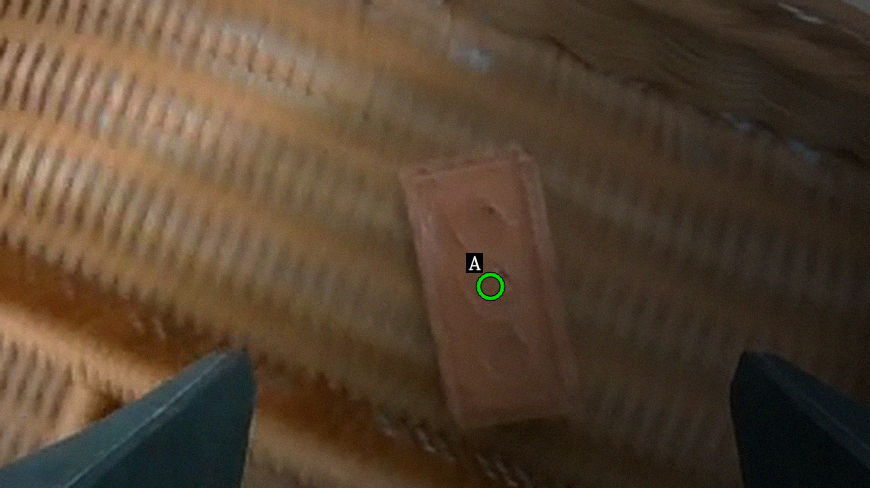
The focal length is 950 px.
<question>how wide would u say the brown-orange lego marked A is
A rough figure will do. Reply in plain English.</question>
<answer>The brown-orange lego marked A is approximately 3 cm in width.</answer>
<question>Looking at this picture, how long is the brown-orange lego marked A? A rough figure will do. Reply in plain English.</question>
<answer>At its longest, the brown-orange lego marked A measures roughly 7 cm.</answer>
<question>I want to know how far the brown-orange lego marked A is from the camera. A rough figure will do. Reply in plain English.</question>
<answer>The estimated depth of the brown-orange lego marked A from the camera is 24 cm.</answer>
